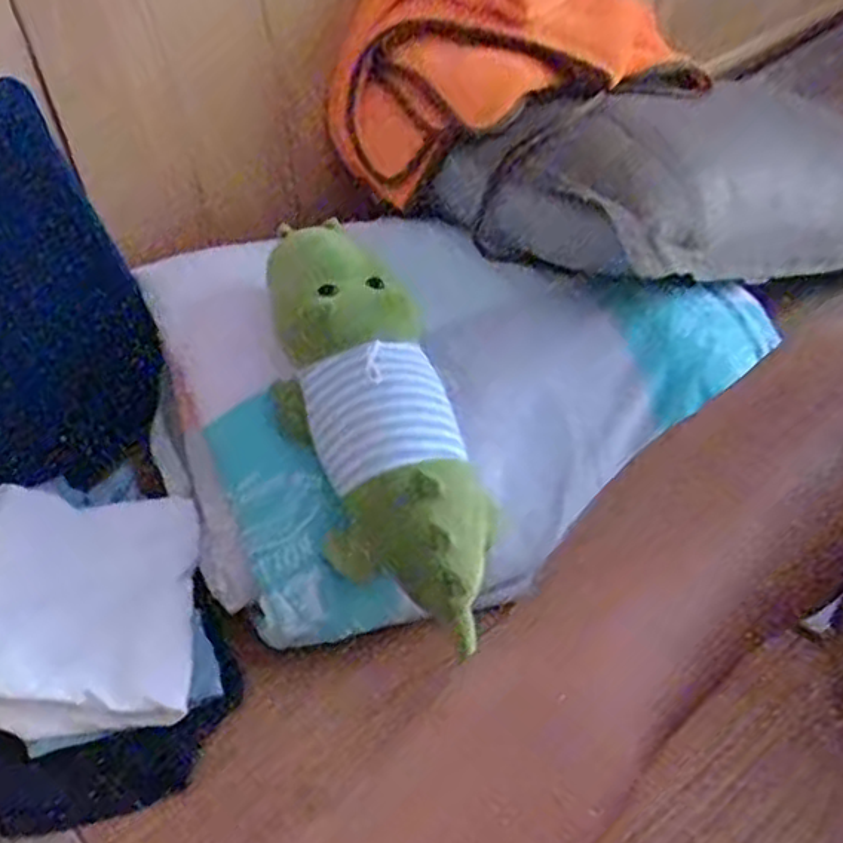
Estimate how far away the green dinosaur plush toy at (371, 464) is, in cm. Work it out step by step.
Endpoints: (287, 225), (462, 657)
Real size ≈ 38.7 cm
Apparent size = √((462 − 287)² + (657 − 225)²) = 466 px
Focal length ≈ 910 px
Depth = focal length × real size / apparent size = 910 × 38.7 / 466 = 75.6 cm
